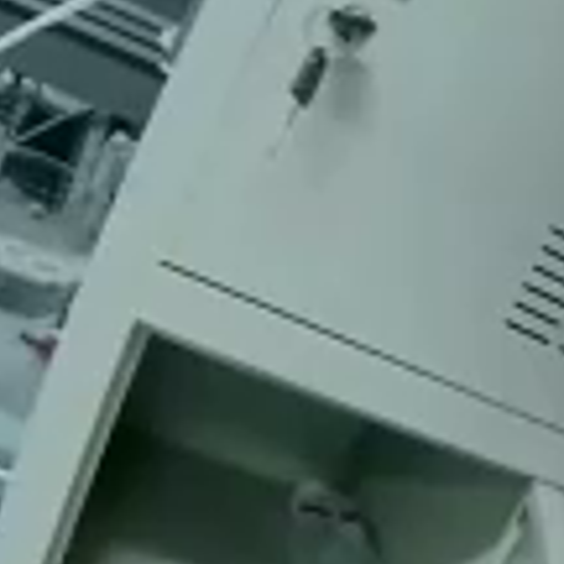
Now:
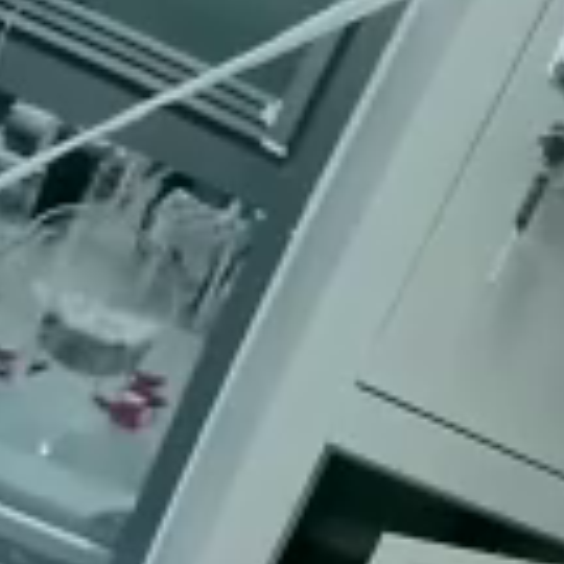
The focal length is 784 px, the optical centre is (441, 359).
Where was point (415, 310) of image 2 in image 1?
[215, 189]
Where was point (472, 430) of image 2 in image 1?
[286, 310]
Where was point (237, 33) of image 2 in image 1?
out of view
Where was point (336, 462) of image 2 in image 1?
[151, 341]
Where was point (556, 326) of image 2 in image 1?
[356, 203]
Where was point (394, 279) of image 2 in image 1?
[191, 159]
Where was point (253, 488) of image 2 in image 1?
[68, 366]
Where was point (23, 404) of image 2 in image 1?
out of view
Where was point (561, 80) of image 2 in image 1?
out of view
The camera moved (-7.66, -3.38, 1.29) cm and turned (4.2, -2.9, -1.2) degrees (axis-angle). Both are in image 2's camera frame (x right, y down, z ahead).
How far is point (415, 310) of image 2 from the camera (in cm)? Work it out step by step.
Same point in image 1: (215, 189)
Lens distortion: too large to triangulate
Estimated depth ~ 36.2 cm
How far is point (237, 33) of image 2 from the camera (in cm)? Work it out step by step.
Same point in image 1: out of view, so can't triangulate
Estimated depth ~ 108.4 cm
